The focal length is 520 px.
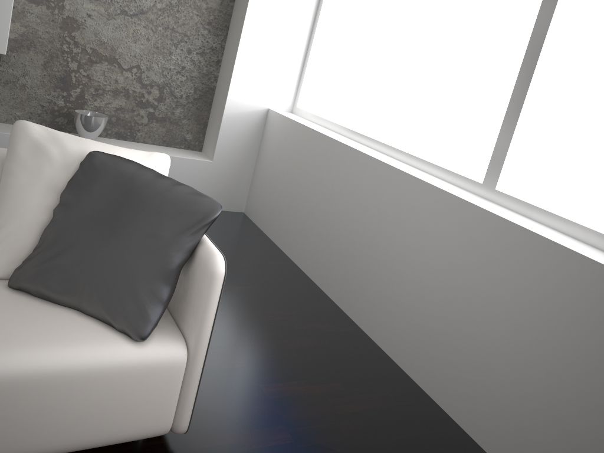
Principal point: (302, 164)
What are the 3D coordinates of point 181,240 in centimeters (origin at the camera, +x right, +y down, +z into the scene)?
(-37, 23, 157)

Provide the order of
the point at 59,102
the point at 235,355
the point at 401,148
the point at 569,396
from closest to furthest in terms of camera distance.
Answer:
the point at 569,396, the point at 235,355, the point at 401,148, the point at 59,102

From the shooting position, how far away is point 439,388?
225 cm

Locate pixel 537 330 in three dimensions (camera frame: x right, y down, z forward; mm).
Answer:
(860, 607, 1895)

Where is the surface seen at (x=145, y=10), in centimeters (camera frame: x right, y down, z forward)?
(-111, -110, 371)

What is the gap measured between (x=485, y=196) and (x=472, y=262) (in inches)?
14.9

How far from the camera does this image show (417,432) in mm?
2025

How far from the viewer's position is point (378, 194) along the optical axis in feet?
9.09

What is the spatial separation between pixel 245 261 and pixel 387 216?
103 cm

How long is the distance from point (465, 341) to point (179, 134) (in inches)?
106

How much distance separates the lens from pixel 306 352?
239 cm

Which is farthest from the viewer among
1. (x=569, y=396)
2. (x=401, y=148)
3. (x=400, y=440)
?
(x=401, y=148)

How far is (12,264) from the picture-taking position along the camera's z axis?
1.65 metres

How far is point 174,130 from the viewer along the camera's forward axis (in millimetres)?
4052

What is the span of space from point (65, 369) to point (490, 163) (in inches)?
75.5

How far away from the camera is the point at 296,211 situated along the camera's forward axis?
349cm

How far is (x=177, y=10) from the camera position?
381 centimetres

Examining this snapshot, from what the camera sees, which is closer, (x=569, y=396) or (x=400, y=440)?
(x=569, y=396)

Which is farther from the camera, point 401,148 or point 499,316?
point 401,148

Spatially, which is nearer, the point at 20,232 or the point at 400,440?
the point at 20,232

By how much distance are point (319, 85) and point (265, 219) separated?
118 centimetres

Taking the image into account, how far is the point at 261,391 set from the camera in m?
2.03

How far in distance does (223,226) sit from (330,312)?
1223 millimetres
